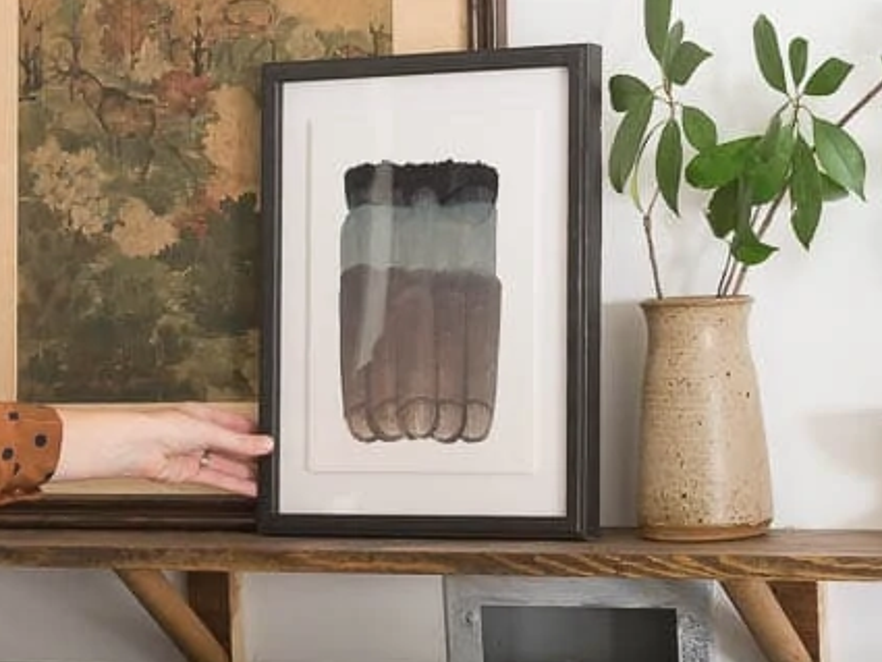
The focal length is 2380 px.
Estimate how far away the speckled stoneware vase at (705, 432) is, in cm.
197.8
